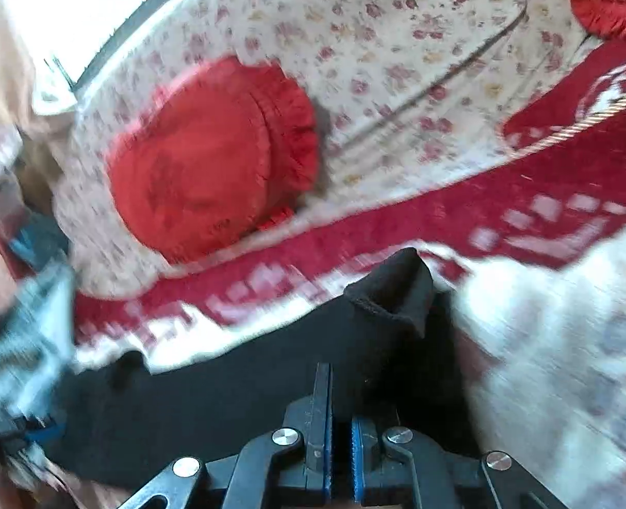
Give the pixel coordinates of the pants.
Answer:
(392, 293)

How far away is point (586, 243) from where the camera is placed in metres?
0.148

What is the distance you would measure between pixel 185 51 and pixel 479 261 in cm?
64.7

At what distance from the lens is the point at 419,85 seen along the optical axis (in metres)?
0.401

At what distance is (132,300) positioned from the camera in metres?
0.480

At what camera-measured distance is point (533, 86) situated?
337 mm

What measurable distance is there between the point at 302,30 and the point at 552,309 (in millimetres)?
556

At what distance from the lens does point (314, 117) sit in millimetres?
429

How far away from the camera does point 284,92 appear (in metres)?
0.421

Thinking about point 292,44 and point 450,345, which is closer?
point 450,345

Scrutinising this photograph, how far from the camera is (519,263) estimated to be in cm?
17.1

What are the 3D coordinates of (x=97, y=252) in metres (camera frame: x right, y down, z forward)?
(-0.611, -0.023, 0.754)

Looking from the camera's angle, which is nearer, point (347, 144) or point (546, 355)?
point (546, 355)

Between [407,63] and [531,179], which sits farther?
[407,63]

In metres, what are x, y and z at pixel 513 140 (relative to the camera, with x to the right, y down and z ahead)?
(0.249, -0.154, 0.329)

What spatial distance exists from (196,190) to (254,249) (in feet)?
0.540

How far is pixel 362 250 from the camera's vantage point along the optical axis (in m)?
0.266

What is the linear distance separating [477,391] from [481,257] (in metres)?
0.093
